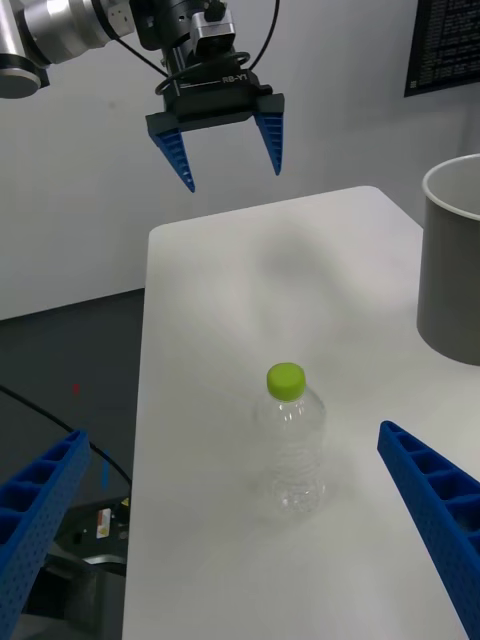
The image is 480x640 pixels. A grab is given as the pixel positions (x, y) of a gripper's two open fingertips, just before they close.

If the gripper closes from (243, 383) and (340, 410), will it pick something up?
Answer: Yes

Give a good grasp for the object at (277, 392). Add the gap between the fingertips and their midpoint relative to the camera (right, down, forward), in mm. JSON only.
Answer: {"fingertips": [[247, 385], [332, 414]], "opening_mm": 77, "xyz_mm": [44, 64, 331]}

